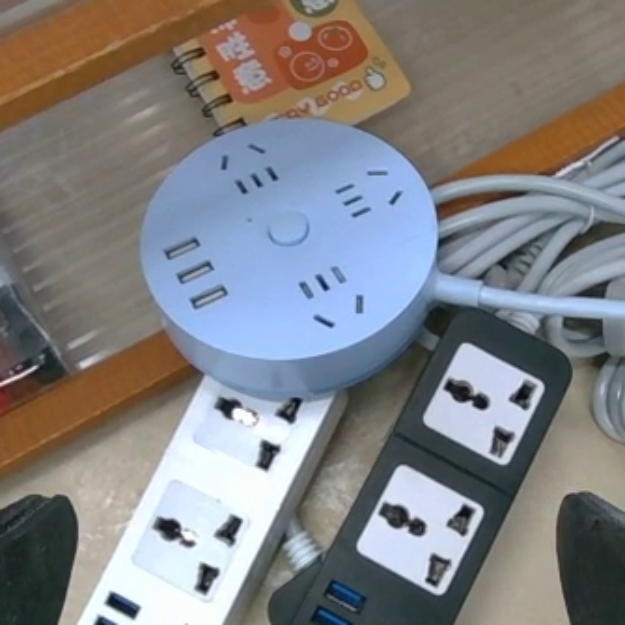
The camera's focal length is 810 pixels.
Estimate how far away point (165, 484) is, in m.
0.30
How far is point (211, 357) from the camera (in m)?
0.28
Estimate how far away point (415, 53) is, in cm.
37.6
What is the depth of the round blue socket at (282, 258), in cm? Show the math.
True span ≈ 10.5 cm
Opposite edges: (142, 258), (435, 258)
Span in pixels = 435 − 142 = 293 px
Depth = focal length × true span / span in pixels = 810 × 10.5 / 293 = 29.0 cm
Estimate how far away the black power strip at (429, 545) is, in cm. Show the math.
True span ≈ 4.8 cm
Opposite edges: (353, 504), (476, 570)
Span in pixels = √((476 − 353)² + (570 − 504)²) = 140 px
Depth = focal length × true span / span in pixels = 810 × 4.8 / 140 = 27.8 cm
